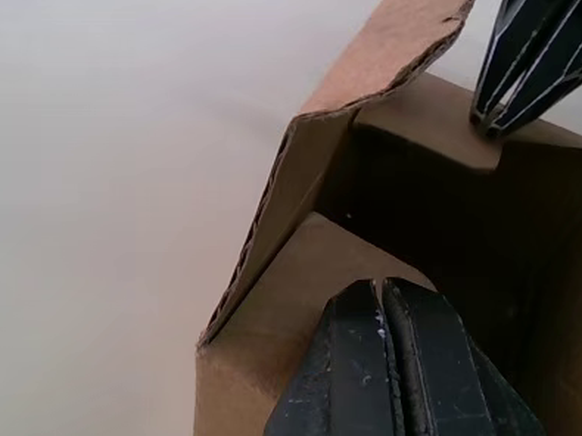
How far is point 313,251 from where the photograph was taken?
10.9 cm

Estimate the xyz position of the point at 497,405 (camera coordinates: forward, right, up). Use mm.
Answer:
(62, 23, -21)

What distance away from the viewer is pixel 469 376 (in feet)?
0.211

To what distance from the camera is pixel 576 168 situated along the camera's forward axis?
14.4 cm

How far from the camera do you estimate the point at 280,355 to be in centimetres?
9.0

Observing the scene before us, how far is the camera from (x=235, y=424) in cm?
10.0

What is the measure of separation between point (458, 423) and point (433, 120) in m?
0.087

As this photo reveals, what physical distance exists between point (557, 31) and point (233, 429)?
0.348 feet

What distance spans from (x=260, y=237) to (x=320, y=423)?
37 millimetres

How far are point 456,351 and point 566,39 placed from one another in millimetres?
88

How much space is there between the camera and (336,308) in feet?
0.258

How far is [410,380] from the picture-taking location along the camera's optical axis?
65mm

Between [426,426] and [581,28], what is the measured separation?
10.4cm

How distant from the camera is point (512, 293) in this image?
16.1cm

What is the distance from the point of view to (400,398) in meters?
0.063

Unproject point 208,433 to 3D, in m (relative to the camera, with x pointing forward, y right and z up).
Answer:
(0.108, -0.015, -0.041)

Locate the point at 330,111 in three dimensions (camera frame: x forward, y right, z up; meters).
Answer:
(0.081, 0.006, 0.015)
